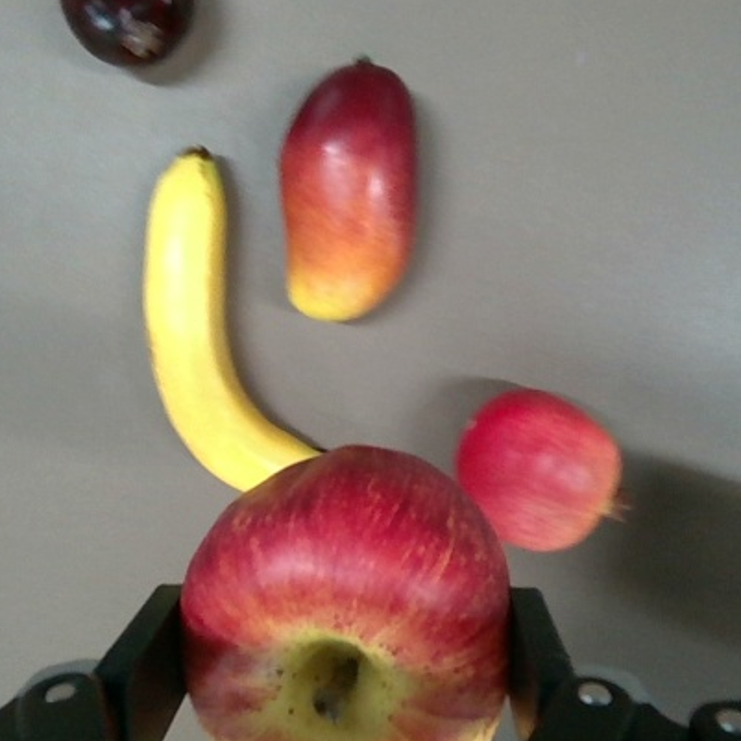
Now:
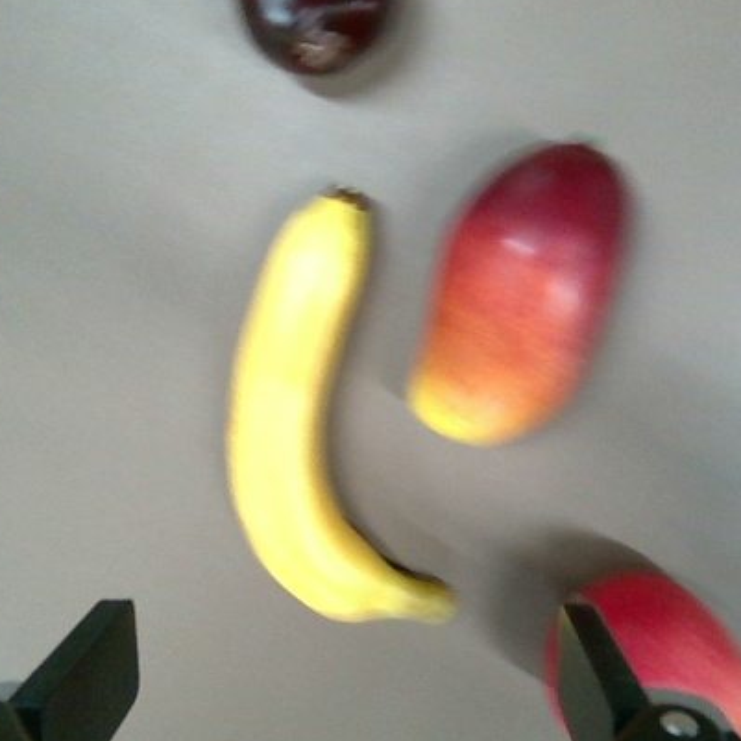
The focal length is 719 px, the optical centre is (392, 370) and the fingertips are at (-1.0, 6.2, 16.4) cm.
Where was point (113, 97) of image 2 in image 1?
out of view
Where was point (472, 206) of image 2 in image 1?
[290, 129]
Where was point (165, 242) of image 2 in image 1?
[62, 237]
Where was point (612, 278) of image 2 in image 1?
[414, 157]
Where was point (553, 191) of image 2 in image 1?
[347, 100]
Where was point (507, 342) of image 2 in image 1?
[344, 223]
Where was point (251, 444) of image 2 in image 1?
[175, 373]
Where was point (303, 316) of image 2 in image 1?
[183, 253]
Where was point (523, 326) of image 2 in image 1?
[354, 207]
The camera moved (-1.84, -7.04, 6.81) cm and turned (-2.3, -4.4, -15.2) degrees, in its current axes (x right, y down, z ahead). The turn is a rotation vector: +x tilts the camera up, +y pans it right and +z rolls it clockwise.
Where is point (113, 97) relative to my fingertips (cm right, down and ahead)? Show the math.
Match in image 1: out of view, so can't triangulate
Estimated depth ≈ 31.5 cm
Right of the camera ≈ -12.3 cm
Down from the camera ≈ -12.1 cm
From the fingertips = (right, down, depth) − fingertips = (-12.3, -12.1, 31.5) − (-1.0, 6.2, 16.4) = (-11.3, -18.3, 15.1) cm
If I closed now, would that point be between the fingertips? no
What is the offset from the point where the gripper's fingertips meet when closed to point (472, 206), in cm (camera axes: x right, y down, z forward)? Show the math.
Match in image 1: (290, 129)
Lens distortion: small
Without the rotation = (290, 129) rotated by (2.3, 4.4, 15.2) degrees = (415, 87)
Parallax in y = 87 − 206 = -119 px
Pixels from centre = 87 − 370 = -283 px
Depth = (focal length × move down − pixels from centre × move ahead) / parallax = (719 × (-7.04) − (-283) × 6.81) / (-119) = (-5061.76 − (-1927.23)) / (-119) = -3134.53 / (-119) = 26.3 cm
Right of the camera = (x − centre x) × depth / focal length = (472 − 392) × 26.3 / 719 = 2.9 cm
Down from the camera = (y − centre y) × depth / focal length = (206 − 370) × 26.3 / 719 = -6.0 cm
From the fingertips = (right, down, depth) − fingertips = (2.9, -6.0, 26.3) − (-1.0, 6.2, 16.4) = (3.9, -12.2, 9.9) cm
If I closed now, would that point be between the fingertips? no
